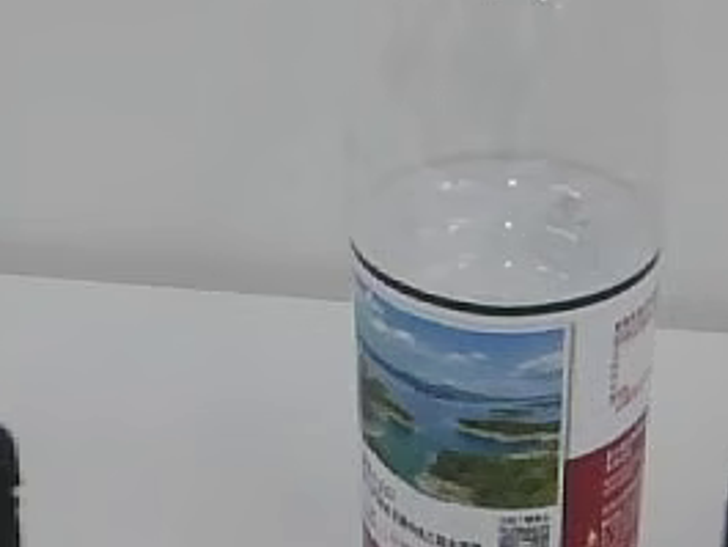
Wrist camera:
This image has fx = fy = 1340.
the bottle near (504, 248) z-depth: 0.25 m
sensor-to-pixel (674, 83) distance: 0.45 m
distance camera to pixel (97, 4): 0.47 m
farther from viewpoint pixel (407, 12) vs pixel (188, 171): pixel (188, 171)
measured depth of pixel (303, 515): 0.39 m
